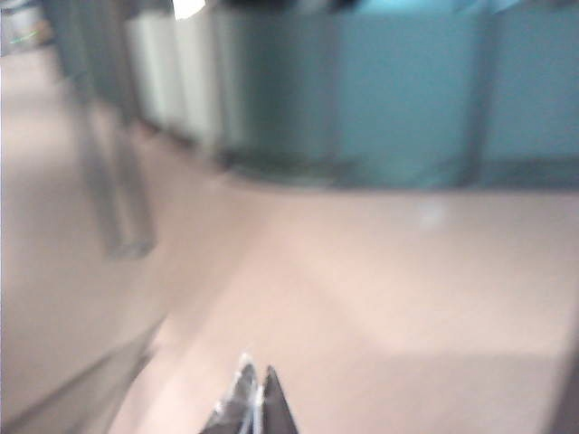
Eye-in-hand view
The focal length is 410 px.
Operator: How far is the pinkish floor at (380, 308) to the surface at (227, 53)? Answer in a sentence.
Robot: In the real scene, the pinkish floor at (380, 308) and the surface at (227, 53) are separated by 1.9 meters, point to point.
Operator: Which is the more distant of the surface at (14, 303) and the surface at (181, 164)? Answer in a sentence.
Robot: When the surface at (14, 303) and the surface at (181, 164) are compared by camera distance, the farther is the surface at (181, 164).
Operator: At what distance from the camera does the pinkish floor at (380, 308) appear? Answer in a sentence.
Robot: In this image, the depth of the pinkish floor at (380, 308) is roughly 1.6 meters.
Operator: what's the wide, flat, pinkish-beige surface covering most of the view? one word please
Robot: floor
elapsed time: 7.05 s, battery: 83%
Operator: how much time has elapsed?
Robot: 7.05 s
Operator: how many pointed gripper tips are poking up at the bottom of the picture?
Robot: two
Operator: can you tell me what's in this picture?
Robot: a blurry indoor view of a pale pinkish floor with a curved row of teal panels at the back and the tips of a gripper at the bottom.
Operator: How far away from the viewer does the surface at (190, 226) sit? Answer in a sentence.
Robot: The depth of the surface at (190, 226) is 2.3 meters.
